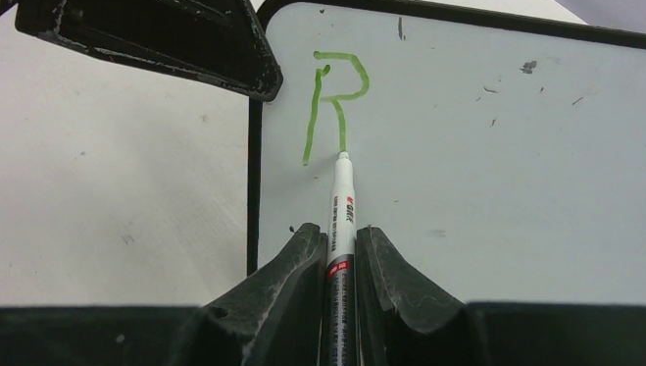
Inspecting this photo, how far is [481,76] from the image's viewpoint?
174 millimetres

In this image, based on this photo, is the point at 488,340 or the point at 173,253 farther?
the point at 173,253

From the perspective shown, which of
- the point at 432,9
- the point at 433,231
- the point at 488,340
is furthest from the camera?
the point at 433,231

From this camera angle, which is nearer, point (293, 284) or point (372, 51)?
point (293, 284)

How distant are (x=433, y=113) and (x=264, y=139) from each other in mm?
75

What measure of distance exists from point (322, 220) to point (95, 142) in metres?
0.239

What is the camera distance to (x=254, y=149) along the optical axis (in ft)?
0.625

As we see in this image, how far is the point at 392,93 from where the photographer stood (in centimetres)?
17.8

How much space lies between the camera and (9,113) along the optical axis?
0.363 metres

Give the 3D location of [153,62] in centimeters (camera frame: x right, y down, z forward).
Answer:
(-5.7, -4.1, 14.7)

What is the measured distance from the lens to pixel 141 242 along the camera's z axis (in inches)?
12.59

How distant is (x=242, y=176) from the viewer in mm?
355

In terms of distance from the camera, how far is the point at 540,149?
0.193 m

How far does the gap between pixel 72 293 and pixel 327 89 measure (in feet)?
0.786

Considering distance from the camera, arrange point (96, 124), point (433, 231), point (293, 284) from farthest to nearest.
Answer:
point (96, 124) > point (433, 231) > point (293, 284)

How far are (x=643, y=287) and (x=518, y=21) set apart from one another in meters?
0.193

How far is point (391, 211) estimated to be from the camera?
214 millimetres

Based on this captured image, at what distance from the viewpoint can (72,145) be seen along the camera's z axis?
0.354 meters

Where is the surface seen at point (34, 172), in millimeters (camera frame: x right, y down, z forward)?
(-222, -8, 339)

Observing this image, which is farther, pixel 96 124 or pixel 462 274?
pixel 96 124

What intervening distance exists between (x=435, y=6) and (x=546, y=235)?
13.9cm

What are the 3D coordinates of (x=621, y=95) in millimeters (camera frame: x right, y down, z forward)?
(132, -39, 179)

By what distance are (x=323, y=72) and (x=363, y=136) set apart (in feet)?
0.113
